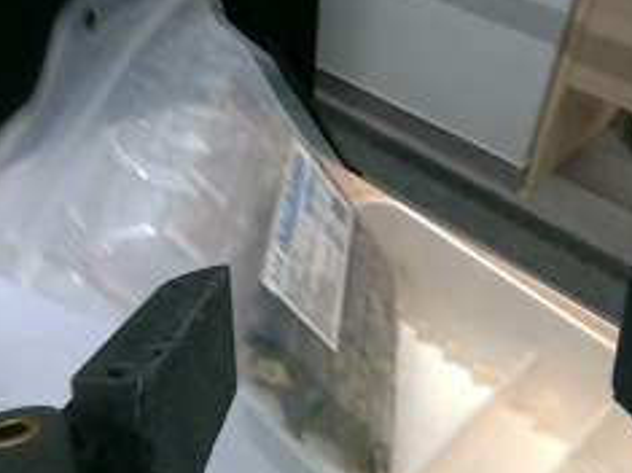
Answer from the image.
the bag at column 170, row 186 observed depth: 0.24 meters
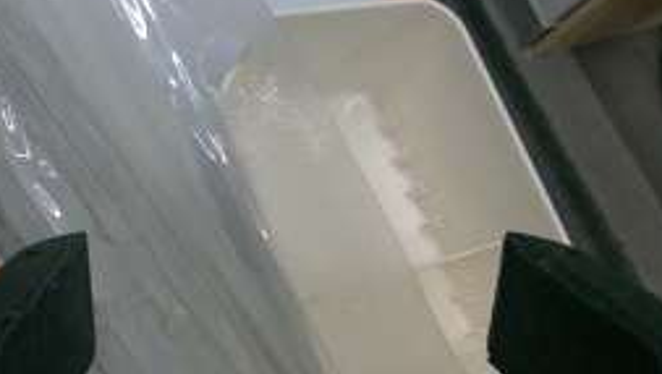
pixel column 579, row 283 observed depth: 0.09 meters
